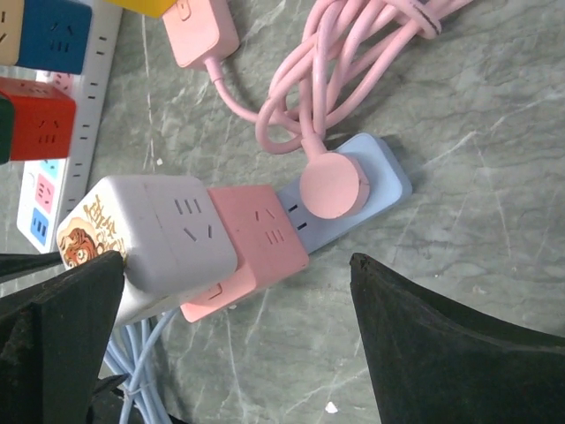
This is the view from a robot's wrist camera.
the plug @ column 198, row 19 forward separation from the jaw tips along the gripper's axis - 7.5 inches
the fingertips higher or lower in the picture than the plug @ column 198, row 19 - Lower
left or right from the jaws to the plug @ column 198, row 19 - Left
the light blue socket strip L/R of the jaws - Right
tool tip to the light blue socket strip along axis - 3.2 inches
